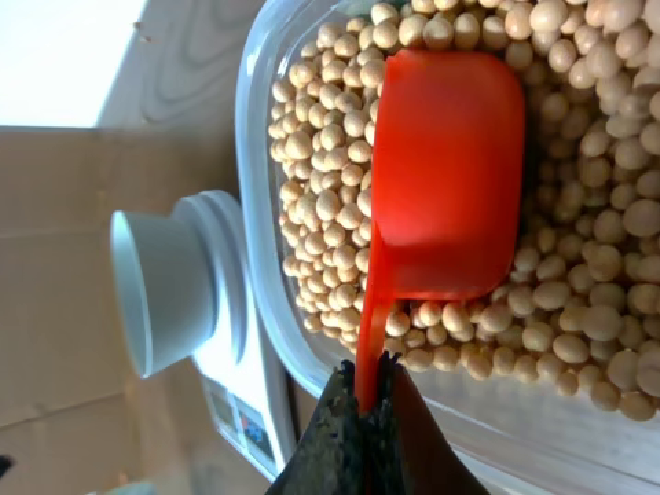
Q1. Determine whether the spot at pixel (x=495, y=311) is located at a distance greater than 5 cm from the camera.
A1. yes

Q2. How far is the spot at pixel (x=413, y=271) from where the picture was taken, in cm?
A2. 9.5

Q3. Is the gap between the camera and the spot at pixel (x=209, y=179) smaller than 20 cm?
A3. no

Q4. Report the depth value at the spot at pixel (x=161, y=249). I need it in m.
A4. 0.290

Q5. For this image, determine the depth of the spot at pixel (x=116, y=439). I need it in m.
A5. 1.051

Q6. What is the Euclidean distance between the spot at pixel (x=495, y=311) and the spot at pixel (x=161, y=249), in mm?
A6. 239

